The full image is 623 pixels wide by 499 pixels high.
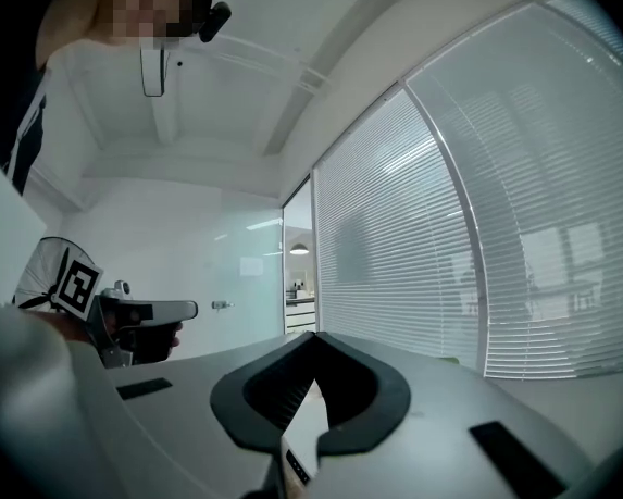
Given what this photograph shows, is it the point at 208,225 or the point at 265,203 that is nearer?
the point at 208,225

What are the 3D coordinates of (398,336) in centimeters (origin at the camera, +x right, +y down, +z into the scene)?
(34.4, 35.3, 56.3)

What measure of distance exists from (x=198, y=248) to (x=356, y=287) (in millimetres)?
1364

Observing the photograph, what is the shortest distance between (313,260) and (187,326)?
1.228 meters

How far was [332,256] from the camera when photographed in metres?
0.958

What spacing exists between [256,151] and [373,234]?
1.793 m

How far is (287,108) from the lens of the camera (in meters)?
1.344

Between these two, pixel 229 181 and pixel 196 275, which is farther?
pixel 229 181

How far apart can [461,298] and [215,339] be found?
1.676 meters

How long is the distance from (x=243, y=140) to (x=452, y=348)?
94.65 inches

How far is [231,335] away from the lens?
4.234 ft

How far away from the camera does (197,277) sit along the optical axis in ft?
4.199

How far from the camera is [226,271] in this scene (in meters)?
1.393

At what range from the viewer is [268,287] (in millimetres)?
1508

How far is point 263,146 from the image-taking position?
5.747 feet

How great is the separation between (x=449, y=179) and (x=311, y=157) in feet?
3.395

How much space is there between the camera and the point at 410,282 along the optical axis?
0.548 meters

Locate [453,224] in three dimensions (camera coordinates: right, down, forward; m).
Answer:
(0.461, -0.080, 0.420)

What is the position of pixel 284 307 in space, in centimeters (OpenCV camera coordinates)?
(-26.3, 55.1, 152.2)

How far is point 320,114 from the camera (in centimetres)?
113.0

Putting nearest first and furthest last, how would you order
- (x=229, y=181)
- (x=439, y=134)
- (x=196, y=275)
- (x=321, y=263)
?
1. (x=439, y=134)
2. (x=321, y=263)
3. (x=196, y=275)
4. (x=229, y=181)

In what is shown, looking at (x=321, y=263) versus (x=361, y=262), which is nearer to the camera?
(x=361, y=262)

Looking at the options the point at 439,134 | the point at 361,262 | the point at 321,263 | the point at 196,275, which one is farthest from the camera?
the point at 196,275
